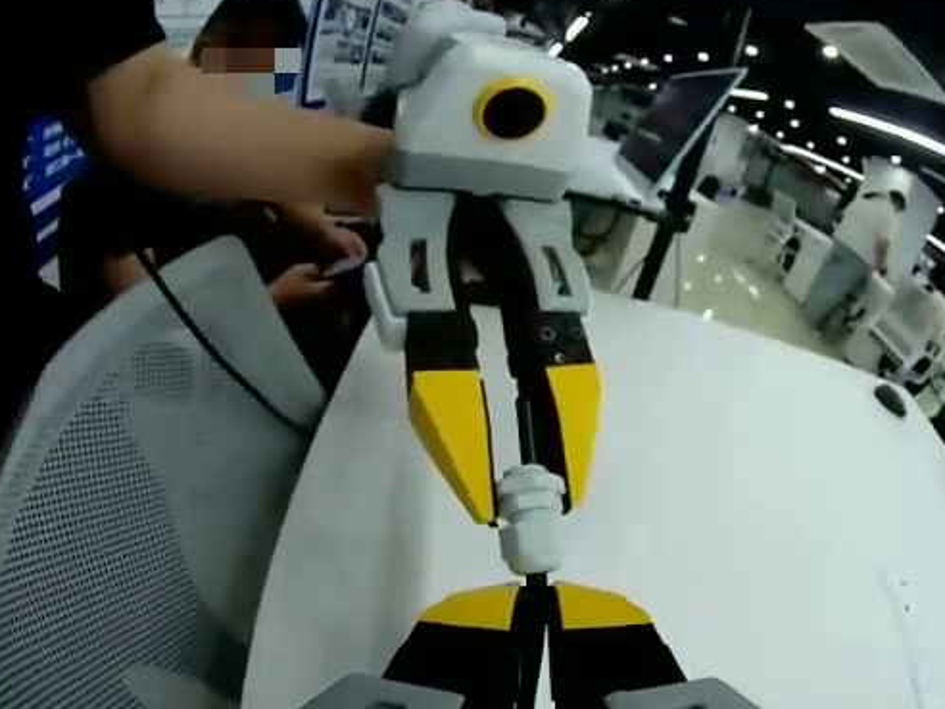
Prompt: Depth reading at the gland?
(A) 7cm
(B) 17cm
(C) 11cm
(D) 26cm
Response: C

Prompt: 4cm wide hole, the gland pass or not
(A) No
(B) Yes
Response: B

